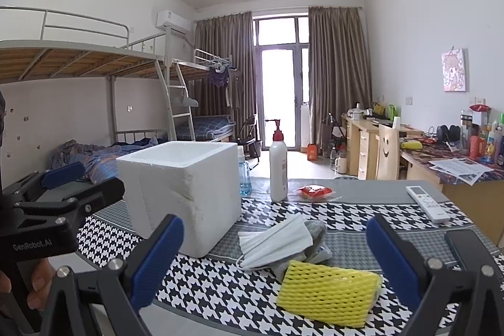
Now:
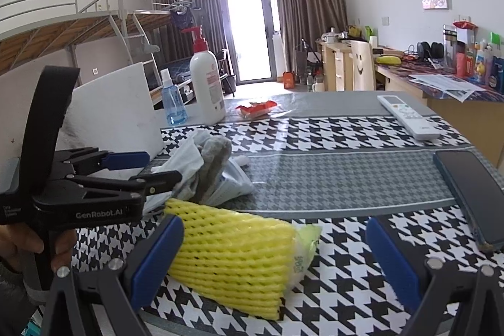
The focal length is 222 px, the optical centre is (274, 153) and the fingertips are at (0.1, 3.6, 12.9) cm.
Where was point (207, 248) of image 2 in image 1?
[324, 289]
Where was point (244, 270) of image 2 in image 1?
[348, 300]
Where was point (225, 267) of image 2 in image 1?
[336, 299]
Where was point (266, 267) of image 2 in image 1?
[362, 297]
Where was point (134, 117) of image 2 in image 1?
[228, 189]
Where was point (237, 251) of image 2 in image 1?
[345, 289]
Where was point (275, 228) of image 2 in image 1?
[368, 276]
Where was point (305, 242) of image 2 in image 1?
[379, 284]
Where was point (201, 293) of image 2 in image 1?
[314, 318]
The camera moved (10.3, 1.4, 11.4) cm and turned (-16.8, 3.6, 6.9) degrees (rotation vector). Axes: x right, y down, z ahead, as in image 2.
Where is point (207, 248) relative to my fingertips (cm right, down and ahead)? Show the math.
Match in image 1: (324, 289)
Lens distortion: too large to triangulate
Estimated depth ≈ 13.8 cm
Right of the camera ≈ -4.6 cm
Down from the camera ≈ 6.6 cm
Offset = (right, down, depth) − fingertips = (-4.6, 6.6, 13.8) − (0.1, 3.6, 12.9) = (-4.7, 3.0, 0.9) cm
Would the fingertips close on that exact spot? no
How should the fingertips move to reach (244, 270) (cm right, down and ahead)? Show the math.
Match in image 1: (348, 300)
Lens distortion: too large to triangulate
Estimated depth ≈ 12.5 cm
Right of the camera ≈ -1.9 cm
Down from the camera ≈ 7.4 cm
Offset = (right, down, depth) − fingertips = (-1.9, 7.4, 12.5) − (0.1, 3.6, 12.9) = (-2.0, 3.8, -0.4) cm
Would the fingertips close on that exact spot? no
